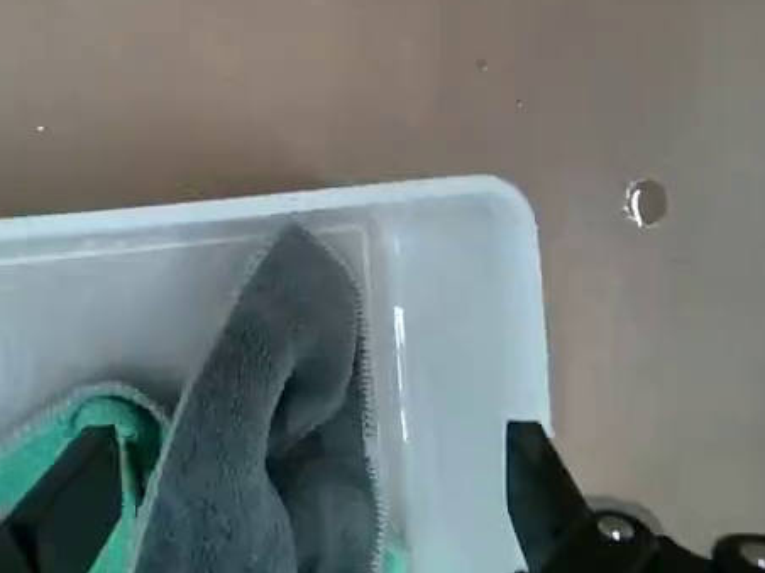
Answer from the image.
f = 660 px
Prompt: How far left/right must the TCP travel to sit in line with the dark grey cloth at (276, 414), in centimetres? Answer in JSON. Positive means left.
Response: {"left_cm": 1.7}

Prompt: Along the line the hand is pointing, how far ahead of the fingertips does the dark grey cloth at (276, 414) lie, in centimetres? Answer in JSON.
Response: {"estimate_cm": 5.4}

